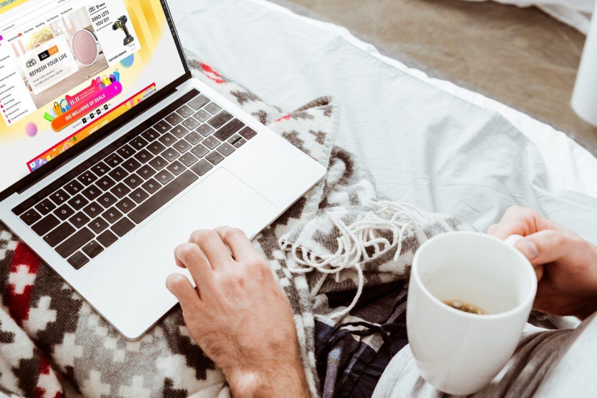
> The laptop keyboard — real length?
24.4 centimeters
> What distance is there between the laptop keyboard near (133, 177) and the silver laptop near (98, 121)?
7.9 centimeters
